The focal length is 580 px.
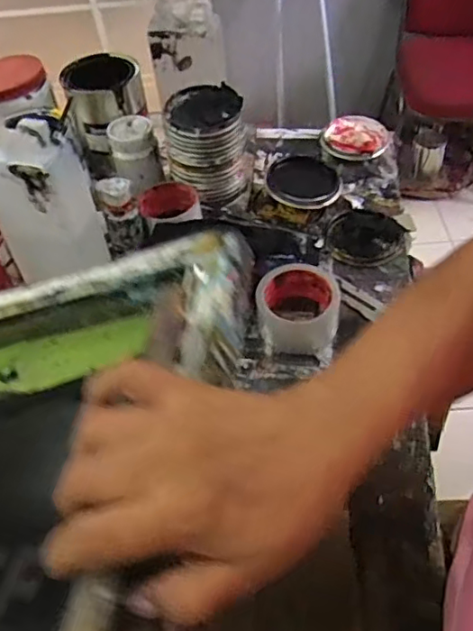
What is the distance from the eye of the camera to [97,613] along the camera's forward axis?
0.822 ft

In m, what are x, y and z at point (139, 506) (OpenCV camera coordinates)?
(-0.042, 0.082, 0.263)

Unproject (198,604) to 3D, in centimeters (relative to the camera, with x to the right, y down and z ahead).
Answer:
(-1.6, 12.2, 26.2)

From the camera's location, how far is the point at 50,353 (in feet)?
1.637

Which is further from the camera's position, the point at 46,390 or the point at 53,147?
the point at 53,147

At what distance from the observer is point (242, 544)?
0.268 m

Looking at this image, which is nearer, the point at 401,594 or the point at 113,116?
the point at 401,594

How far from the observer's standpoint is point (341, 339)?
0.667 meters

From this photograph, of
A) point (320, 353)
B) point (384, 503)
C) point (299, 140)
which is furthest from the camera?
point (299, 140)

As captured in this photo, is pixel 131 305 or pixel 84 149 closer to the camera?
pixel 131 305

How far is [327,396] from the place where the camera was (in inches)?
12.62

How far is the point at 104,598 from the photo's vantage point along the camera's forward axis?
0.833 ft

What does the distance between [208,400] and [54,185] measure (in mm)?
376

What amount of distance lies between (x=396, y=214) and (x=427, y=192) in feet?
4.414

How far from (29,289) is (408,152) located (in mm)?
1865

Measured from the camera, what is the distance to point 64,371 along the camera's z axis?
0.478 meters

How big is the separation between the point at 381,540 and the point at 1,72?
28.69 inches

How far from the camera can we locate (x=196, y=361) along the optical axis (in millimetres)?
361

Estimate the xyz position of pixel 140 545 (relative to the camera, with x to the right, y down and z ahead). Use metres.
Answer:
(-0.040, 0.096, 0.257)

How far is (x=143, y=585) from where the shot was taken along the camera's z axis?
260mm

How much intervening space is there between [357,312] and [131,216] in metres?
0.295

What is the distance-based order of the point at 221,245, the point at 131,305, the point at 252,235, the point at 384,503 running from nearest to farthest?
the point at 221,245 → the point at 131,305 → the point at 384,503 → the point at 252,235

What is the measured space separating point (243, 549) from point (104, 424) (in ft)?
0.278
